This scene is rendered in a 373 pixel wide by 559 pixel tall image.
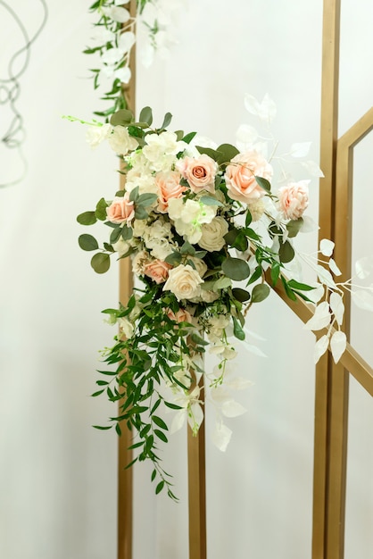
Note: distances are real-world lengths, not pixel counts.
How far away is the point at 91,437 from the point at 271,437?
0.52 metres

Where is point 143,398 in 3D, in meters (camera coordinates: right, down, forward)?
(-0.08, 0.23, 1.17)

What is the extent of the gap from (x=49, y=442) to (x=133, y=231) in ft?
2.67

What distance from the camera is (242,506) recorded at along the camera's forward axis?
1744 millimetres

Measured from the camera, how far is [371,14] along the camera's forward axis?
1437 mm

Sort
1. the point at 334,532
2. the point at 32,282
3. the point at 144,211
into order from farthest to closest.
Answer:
the point at 32,282, the point at 334,532, the point at 144,211

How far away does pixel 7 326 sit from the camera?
161 centimetres

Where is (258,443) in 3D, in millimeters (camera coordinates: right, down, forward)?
(201, 458, 1705)

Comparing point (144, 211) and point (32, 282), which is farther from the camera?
point (32, 282)

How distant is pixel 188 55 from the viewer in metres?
1.79

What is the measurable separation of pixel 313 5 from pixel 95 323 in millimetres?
1033

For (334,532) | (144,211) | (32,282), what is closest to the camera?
(144,211)

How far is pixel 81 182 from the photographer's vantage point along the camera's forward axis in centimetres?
173

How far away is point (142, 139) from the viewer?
44.8 inches

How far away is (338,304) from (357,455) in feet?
1.92

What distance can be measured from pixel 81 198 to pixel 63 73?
1.12ft

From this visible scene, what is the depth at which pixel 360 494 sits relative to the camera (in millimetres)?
1494

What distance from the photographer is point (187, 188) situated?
111 cm

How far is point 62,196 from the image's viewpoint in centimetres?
169

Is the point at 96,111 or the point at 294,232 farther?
the point at 96,111

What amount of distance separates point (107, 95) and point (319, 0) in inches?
23.8

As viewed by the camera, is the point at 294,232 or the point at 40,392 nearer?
the point at 294,232

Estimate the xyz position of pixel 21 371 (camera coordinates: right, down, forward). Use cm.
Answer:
(-44, 25, 162)
